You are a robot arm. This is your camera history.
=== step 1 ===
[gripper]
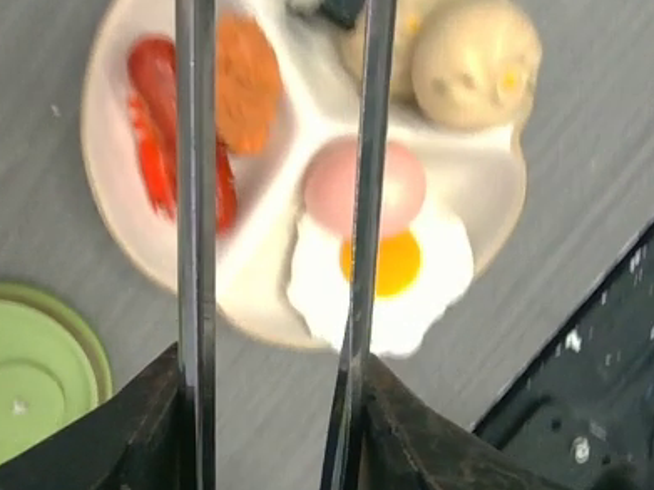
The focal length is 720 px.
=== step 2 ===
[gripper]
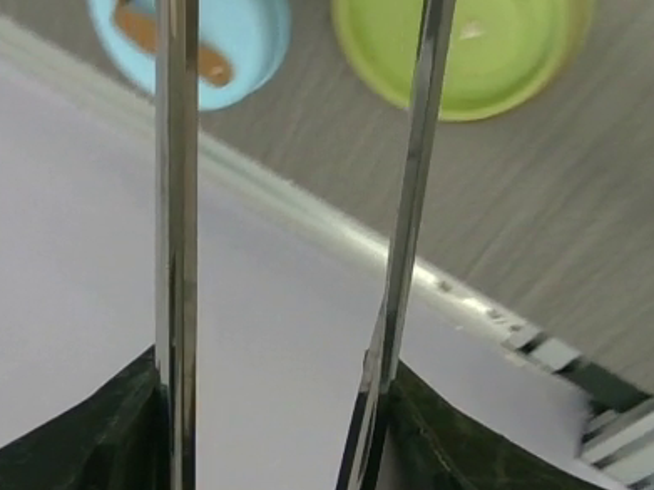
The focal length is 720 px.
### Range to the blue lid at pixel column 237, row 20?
Roughly 35.9 cm from the viewpoint.

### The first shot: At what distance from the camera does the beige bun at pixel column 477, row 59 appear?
Approximately 30.3 cm.

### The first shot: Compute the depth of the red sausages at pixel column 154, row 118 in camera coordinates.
32.2 cm, roughly.

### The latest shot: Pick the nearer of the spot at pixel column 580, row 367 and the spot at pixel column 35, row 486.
Closer: the spot at pixel column 35, row 486

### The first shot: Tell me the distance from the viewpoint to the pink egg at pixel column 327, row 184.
About 32.5 cm.

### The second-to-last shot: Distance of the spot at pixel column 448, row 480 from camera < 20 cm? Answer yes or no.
yes

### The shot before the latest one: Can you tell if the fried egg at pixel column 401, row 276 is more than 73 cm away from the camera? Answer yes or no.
no

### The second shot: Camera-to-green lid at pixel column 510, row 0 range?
That's 31.6 cm.

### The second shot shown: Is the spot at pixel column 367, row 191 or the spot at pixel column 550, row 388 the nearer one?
It looks like the spot at pixel column 367, row 191 is nearer.

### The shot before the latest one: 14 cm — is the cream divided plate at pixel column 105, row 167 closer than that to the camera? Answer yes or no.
no

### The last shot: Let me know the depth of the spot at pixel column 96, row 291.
The depth is 45.4 cm.

